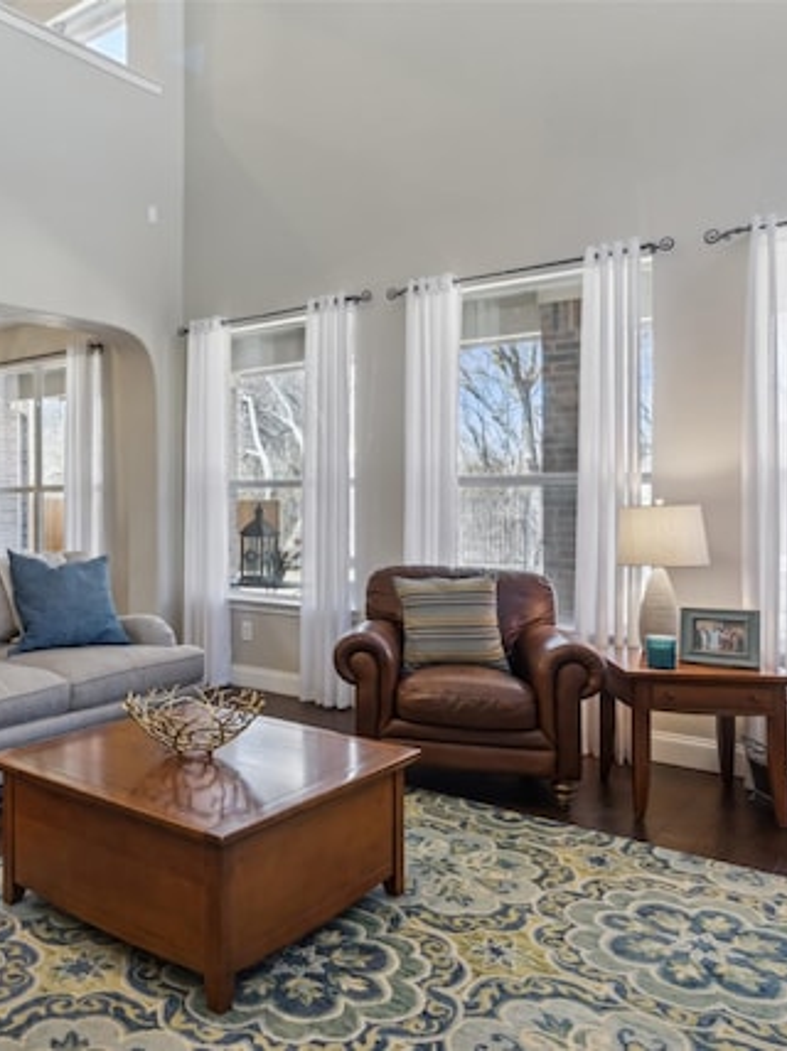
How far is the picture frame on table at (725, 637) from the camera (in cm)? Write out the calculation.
Edge pixels: (679, 637), (760, 637)
Physical size: about 32.4 cm
Apparent size = 760 - 679 = 81 px
Focal length: about 870 px
Depth = focal length * physical size / apparent size = 870 * 32.4 / 81 = 348.0 cm
